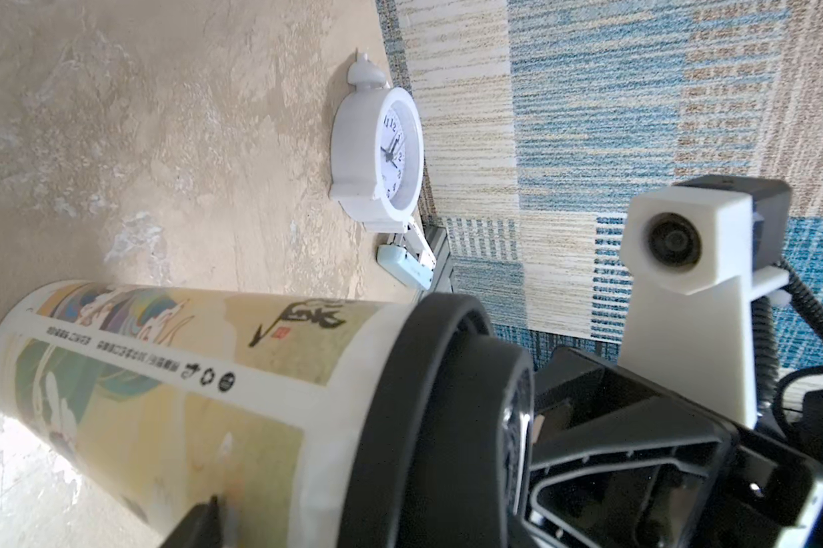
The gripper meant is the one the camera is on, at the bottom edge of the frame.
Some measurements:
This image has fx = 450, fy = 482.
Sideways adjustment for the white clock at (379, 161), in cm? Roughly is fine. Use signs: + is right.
+2
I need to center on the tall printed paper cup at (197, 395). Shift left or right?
left
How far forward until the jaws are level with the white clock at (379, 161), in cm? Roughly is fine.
29
